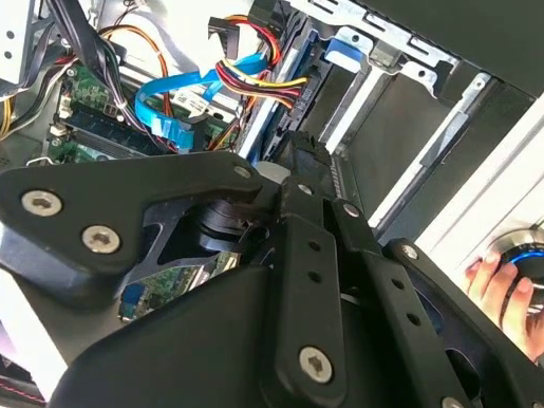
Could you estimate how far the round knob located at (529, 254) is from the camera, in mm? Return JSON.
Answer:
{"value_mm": 426}
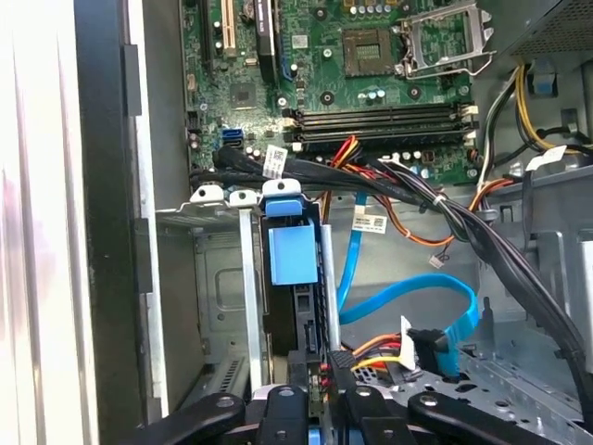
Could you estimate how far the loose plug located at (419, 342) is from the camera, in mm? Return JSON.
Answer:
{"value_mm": 130}
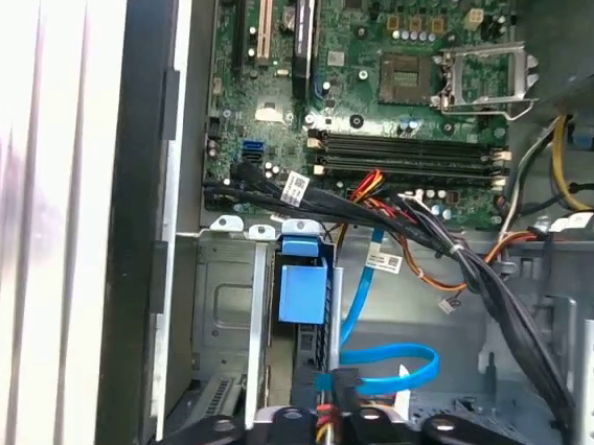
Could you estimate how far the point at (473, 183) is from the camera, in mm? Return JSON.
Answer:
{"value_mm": 337}
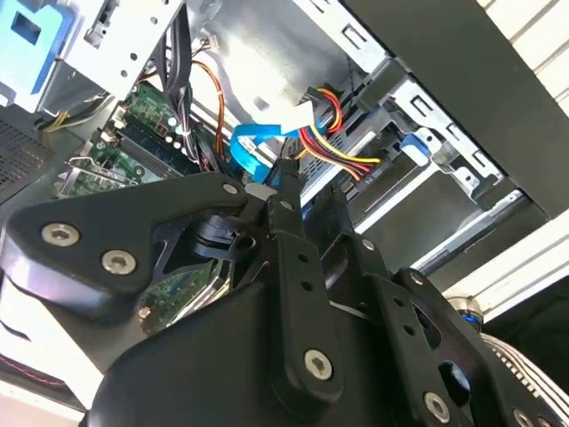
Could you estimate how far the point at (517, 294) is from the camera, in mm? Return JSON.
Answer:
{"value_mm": 465}
